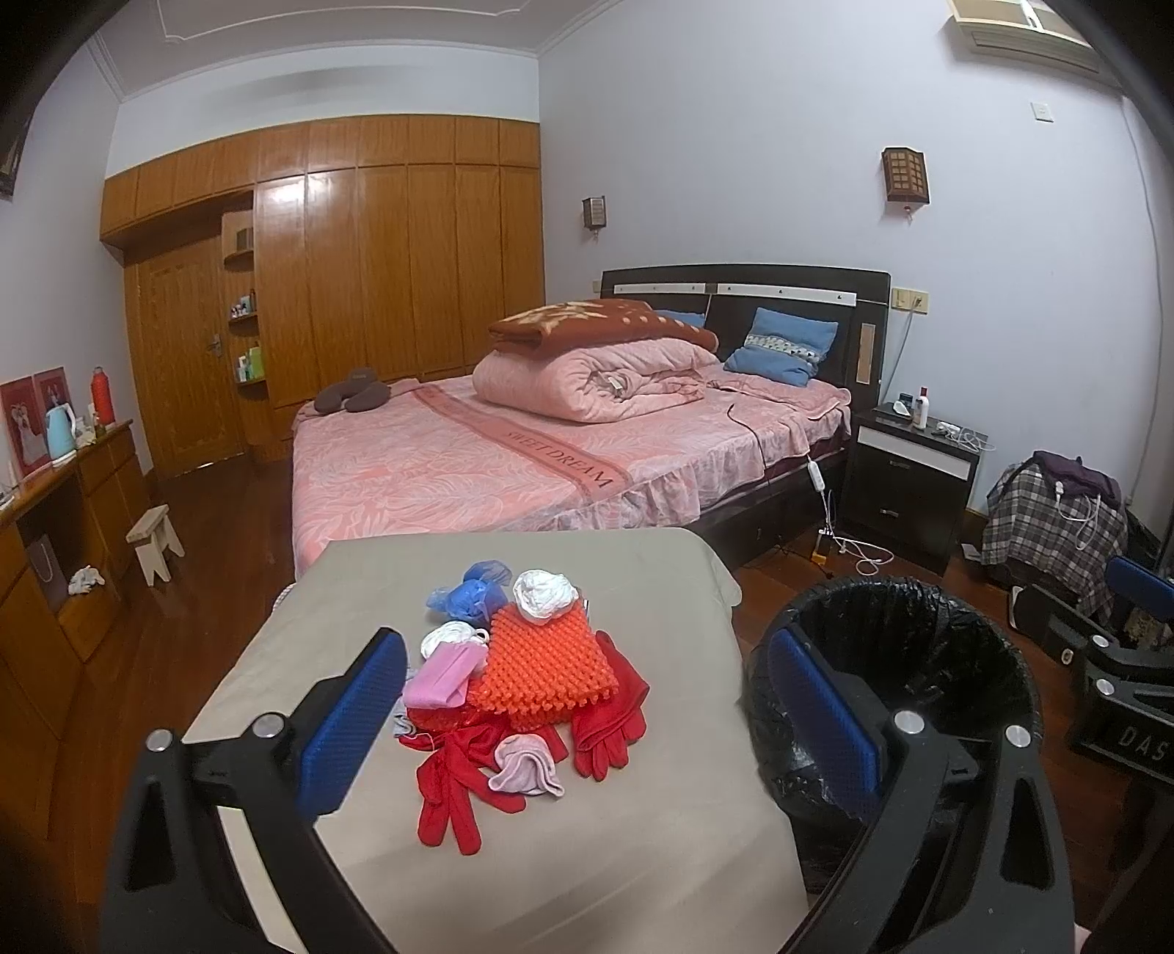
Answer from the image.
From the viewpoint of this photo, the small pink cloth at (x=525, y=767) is 28.9 cm away.
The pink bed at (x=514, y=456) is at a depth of 111.4 cm.
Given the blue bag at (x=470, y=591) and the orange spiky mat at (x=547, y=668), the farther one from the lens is the blue bag.
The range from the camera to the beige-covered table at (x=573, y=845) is 24.6 cm.
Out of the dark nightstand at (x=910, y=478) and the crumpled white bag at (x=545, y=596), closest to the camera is the crumpled white bag.
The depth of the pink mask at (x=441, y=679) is 30.3 cm.
